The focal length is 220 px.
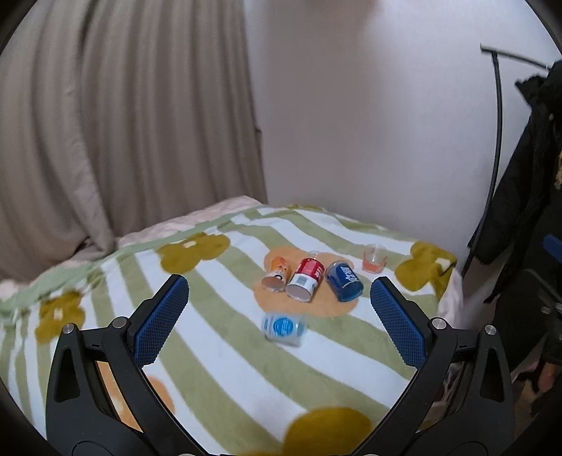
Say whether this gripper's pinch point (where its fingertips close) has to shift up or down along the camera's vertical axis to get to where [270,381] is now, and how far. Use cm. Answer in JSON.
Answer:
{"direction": "down", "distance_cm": 24.7}

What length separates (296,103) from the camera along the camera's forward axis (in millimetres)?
949

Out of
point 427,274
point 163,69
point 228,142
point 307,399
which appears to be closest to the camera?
point 307,399

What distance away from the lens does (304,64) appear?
32.66 inches

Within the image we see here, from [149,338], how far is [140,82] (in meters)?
1.159

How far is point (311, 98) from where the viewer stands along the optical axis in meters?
0.883

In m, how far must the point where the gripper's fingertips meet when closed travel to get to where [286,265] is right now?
0.423

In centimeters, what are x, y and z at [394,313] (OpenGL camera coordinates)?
(5.2, -4.5, -8.1)

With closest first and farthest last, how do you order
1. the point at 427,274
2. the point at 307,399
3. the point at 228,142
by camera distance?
1. the point at 307,399
2. the point at 427,274
3. the point at 228,142

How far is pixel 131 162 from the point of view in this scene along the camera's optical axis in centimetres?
83.0

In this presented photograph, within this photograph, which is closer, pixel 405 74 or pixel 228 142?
pixel 405 74

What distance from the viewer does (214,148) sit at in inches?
44.70

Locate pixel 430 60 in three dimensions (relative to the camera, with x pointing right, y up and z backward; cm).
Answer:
(52.4, 54.4, -46.8)

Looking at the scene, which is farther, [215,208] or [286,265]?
[215,208]

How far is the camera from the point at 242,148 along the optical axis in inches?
48.20

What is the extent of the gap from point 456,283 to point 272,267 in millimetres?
539

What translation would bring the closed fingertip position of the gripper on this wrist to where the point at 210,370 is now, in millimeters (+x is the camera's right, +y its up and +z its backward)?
(-128, -248, -173)

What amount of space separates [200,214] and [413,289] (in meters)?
0.965

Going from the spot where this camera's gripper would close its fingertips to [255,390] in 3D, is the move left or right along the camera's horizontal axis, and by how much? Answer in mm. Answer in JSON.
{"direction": "left", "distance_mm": 41}

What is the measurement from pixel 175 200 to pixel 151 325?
110.9 cm

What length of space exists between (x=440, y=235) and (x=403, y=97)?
21.25 inches

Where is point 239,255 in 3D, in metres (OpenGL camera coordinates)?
(-0.118, -0.116, -0.611)

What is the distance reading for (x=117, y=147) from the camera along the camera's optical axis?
29.92 inches

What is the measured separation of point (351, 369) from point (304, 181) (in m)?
0.911

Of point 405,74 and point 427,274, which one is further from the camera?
point 405,74

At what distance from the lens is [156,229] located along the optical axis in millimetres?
889

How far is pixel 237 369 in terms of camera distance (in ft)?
1.015
